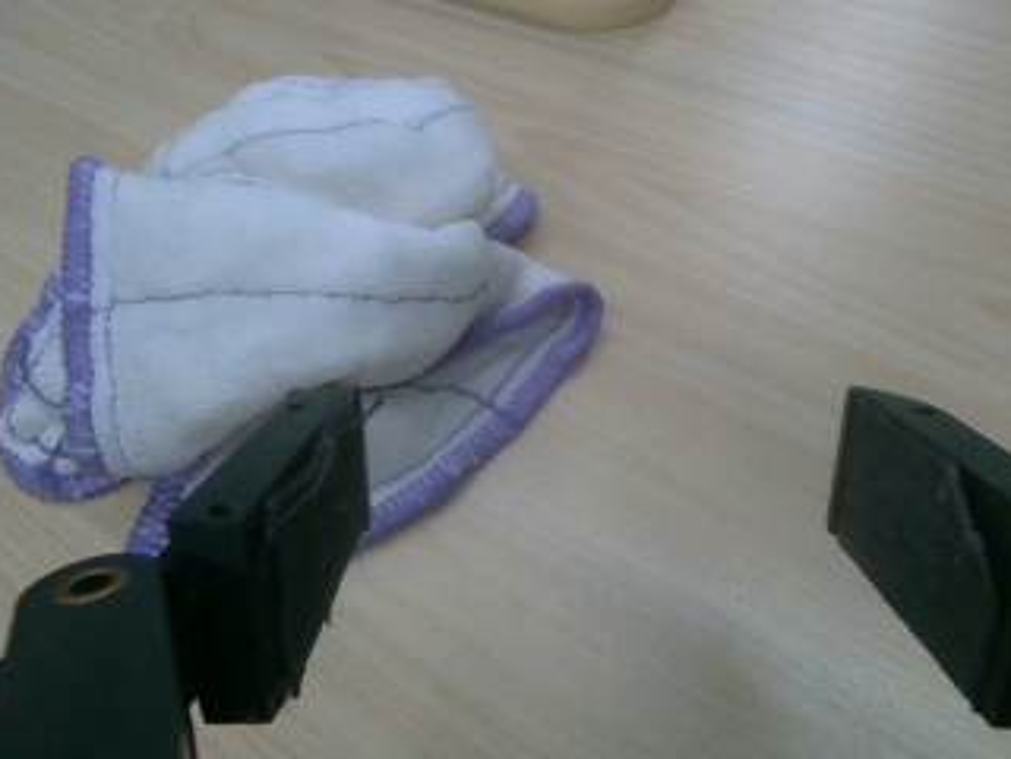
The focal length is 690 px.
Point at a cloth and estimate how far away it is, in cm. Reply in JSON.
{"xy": [279, 270], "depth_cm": 14.0}
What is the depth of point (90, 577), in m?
0.063
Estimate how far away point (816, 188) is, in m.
0.205
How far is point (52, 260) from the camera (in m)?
0.200
